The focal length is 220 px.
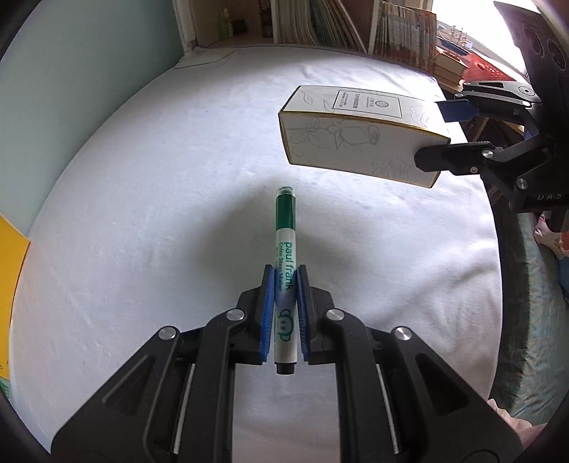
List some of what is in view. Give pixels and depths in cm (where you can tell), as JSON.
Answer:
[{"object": "yellow book", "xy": [11, 285]}, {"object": "white cloth", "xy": [160, 232], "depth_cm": 17.2}]

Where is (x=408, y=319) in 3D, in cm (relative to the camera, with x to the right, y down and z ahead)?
(8.8, 7.0, 12.9)

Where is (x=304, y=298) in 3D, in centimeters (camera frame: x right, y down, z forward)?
(0.8, 3.2, 9.0)

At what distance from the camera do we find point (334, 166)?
5.82 inches

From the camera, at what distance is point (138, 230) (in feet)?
0.569

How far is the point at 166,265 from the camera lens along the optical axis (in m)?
0.156

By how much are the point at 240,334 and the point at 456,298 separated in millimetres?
169

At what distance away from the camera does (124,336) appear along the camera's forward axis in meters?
0.124

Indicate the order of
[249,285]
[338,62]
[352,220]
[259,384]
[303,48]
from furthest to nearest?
[303,48] > [338,62] > [352,220] > [249,285] > [259,384]

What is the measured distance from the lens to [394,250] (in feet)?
0.515

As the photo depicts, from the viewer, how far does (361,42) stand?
1.287 ft

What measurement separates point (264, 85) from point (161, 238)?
0.277 m

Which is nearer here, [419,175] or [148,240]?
[419,175]

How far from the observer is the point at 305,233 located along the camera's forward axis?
16.7 cm

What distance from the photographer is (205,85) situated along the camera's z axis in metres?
0.321

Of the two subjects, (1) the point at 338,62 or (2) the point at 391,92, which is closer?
(2) the point at 391,92

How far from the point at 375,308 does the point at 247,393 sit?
0.105m

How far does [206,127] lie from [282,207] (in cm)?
18.4
